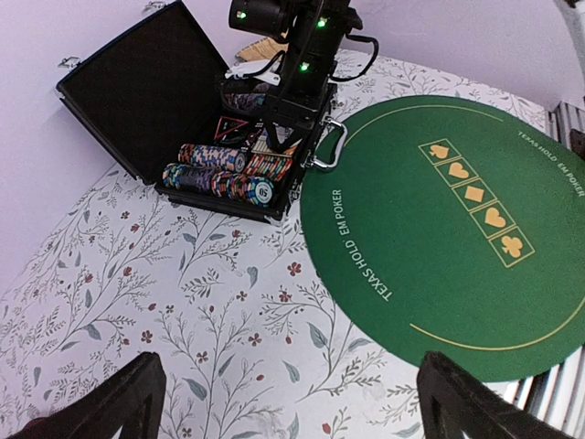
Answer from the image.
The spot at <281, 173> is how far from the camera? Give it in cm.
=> 40.6 centimeters
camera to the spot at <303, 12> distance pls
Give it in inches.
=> 11.0 inches
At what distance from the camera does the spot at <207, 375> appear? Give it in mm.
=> 294 millimeters
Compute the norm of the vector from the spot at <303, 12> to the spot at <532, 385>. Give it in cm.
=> 46.2 centimeters
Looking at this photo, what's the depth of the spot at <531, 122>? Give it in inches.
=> 17.6 inches
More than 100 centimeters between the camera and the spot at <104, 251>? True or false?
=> False
